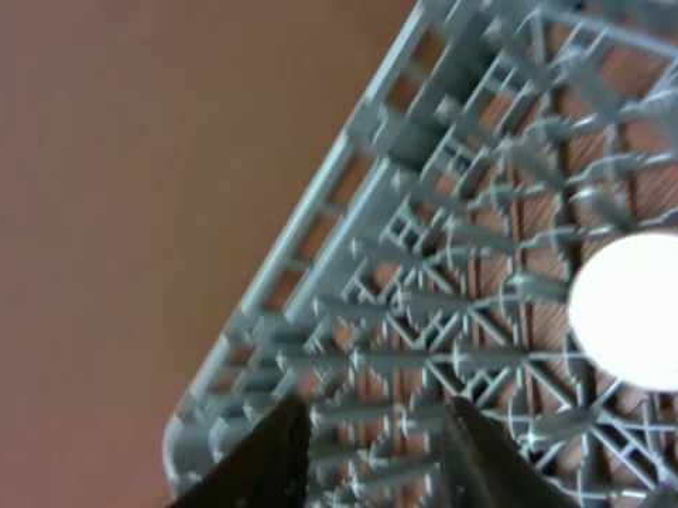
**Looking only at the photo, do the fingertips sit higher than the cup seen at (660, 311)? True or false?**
False.

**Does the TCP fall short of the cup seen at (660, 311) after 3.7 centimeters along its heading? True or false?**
True

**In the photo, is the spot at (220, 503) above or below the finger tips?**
In the photo, the spot at (220, 503) is below the finger tips.

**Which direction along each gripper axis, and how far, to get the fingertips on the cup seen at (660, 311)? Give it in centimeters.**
Move 10.8 centimeters right, 2.1 centimeters down and 7.7 centimeters forward.

